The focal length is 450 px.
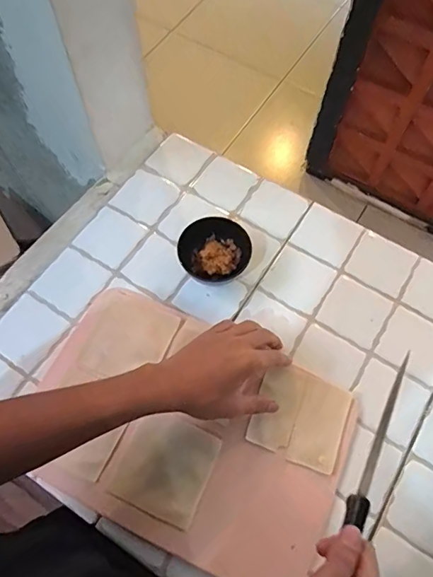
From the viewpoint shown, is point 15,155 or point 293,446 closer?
point 293,446

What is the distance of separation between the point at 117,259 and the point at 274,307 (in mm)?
220

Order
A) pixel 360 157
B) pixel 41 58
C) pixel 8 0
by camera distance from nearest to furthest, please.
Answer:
pixel 8 0 → pixel 41 58 → pixel 360 157

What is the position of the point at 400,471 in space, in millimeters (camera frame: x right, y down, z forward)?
(204, 204, 506)

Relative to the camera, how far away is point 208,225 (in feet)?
1.954

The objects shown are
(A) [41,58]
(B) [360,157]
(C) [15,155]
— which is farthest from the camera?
(B) [360,157]

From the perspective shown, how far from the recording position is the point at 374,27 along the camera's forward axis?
121.2 cm

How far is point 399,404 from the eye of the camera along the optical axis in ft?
1.761

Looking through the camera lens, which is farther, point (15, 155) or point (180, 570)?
point (15, 155)

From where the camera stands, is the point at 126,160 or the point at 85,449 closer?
the point at 85,449

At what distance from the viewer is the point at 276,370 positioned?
0.540 m

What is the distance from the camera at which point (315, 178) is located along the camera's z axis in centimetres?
178.2

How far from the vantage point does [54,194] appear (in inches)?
36.50

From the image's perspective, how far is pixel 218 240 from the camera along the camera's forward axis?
60.1 centimetres

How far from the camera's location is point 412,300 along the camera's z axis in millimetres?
592

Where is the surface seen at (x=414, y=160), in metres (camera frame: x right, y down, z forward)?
(0.664, -0.431, 1.528)

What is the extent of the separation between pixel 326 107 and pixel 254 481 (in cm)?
133.8

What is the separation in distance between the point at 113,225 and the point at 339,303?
1.066ft

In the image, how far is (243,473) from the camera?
0.493 metres

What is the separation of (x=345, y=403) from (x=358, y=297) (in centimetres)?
14.4

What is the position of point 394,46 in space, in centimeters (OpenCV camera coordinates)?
(48.3, -65.8, 123.4)

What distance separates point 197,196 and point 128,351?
248 mm

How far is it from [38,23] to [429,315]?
59.1 cm
